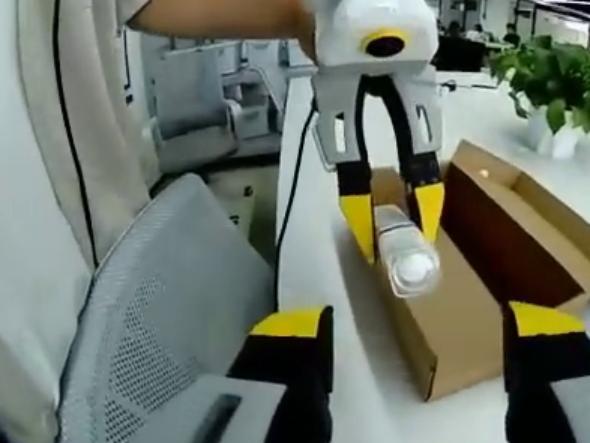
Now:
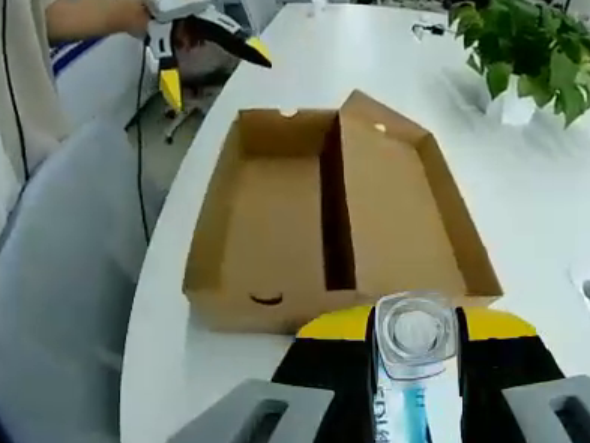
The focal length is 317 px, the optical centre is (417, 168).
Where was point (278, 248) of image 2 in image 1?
[446, 301]
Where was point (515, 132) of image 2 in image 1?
[568, 162]
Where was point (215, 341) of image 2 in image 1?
[430, 413]
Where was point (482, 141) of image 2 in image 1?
[552, 174]
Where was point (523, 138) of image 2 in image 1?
[577, 167]
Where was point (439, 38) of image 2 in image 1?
[454, 93]
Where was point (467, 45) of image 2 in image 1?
[514, 93]
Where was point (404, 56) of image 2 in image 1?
hidden
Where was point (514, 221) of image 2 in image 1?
out of view
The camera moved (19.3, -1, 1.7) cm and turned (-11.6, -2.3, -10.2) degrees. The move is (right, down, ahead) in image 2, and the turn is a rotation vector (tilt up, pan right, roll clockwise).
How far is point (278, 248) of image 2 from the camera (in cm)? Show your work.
Same point in image 1: (446, 301)
Lens distortion: too large to triangulate
Depth by eye ≈ 34.7 cm
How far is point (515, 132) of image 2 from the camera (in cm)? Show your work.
Same point in image 1: (568, 162)
Lens distortion: too large to triangulate
Depth by eye ≈ 68.4 cm
